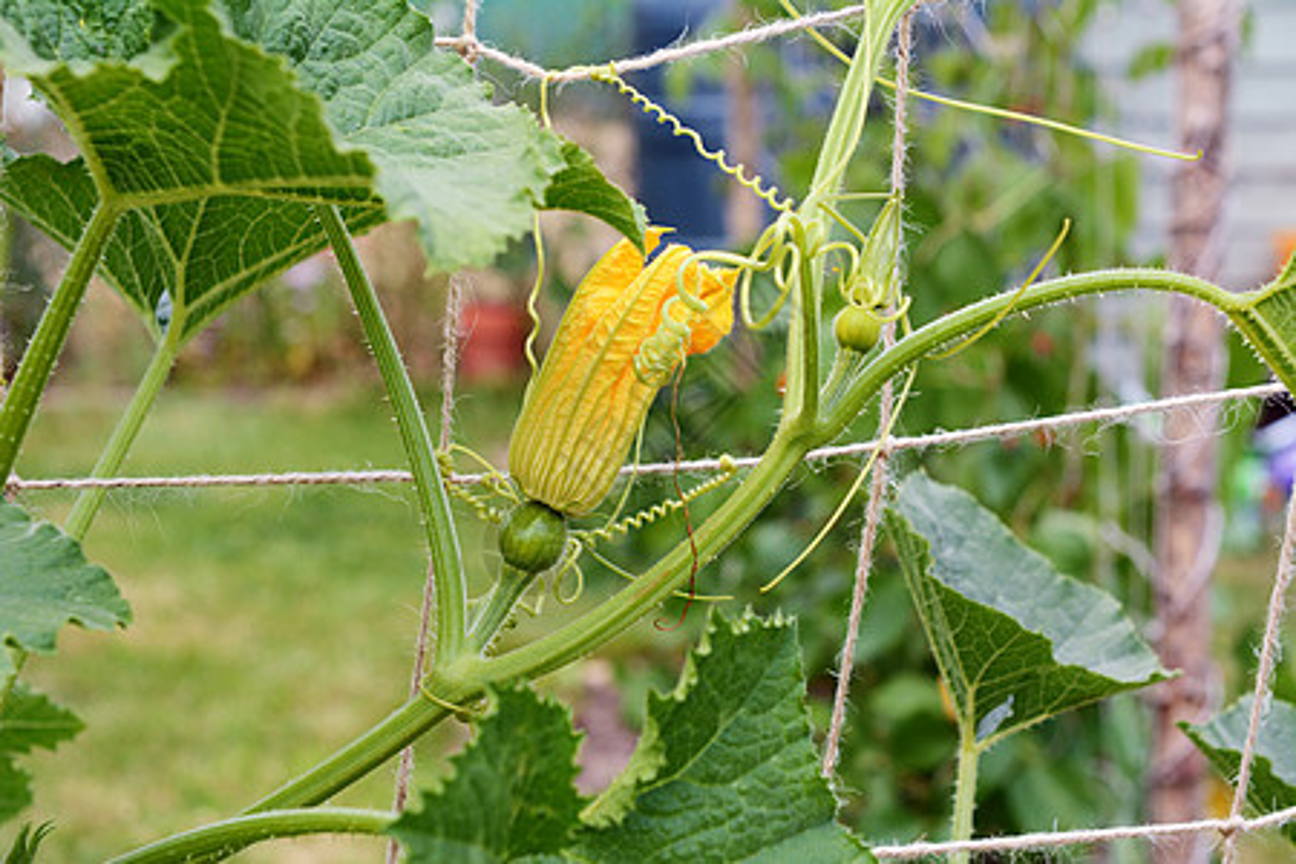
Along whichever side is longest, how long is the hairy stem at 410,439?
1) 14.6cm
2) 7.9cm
1) 14.6cm
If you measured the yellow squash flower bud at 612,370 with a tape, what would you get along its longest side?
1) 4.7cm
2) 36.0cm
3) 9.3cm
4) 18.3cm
3) 9.3cm
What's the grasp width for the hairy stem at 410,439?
0.8cm
